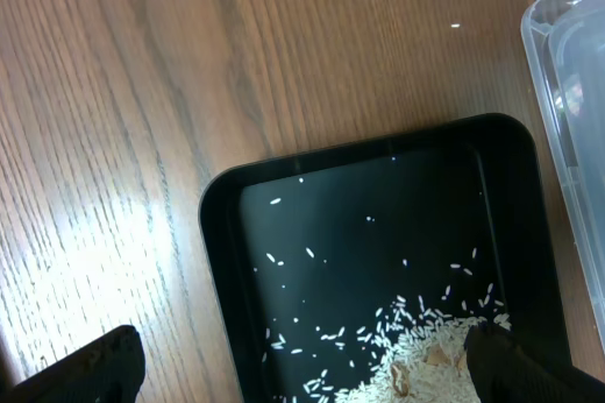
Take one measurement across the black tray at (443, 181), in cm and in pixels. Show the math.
Actual span ≈ 19.0 cm
Edges: (218, 294), (548, 235)
Span in pixels = √((548 - 218)² + (294 - 235)²) = 335 px
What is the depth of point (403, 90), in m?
0.244
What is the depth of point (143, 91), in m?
0.229
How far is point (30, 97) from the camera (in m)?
0.223
